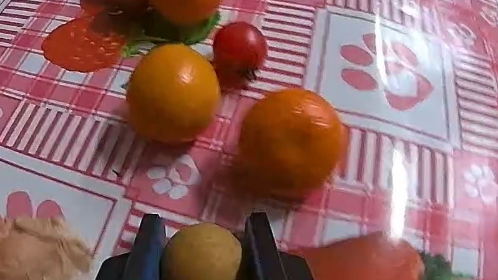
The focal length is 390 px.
More than 1 centimeter wide: is that true of the orange at (171, 95)?

Yes

Estimate the camera's range to the fruit at (202, 258). In cm, please. No need to be exact. Tell me briefly.

I'd say 10 centimeters.

